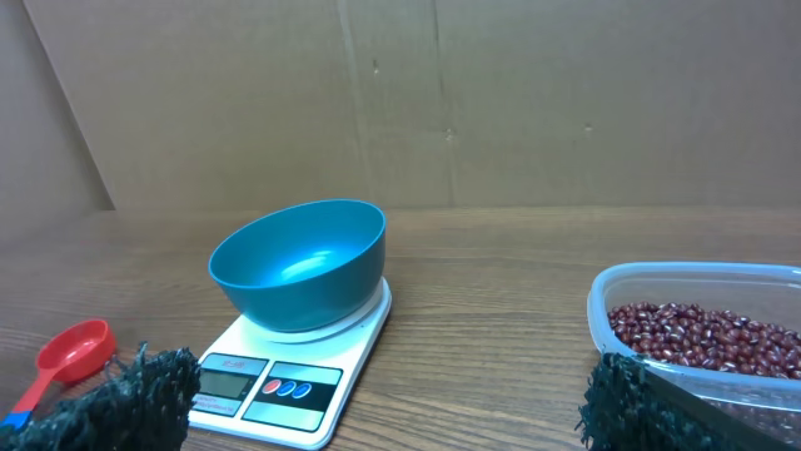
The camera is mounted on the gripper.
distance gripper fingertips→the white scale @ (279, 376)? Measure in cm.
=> 27.9
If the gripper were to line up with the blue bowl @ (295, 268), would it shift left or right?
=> left
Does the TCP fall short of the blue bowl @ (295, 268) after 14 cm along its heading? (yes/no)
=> yes
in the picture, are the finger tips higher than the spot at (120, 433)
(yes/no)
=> yes
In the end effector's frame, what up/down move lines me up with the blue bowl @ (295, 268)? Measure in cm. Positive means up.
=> -16.3
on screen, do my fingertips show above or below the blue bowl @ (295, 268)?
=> below
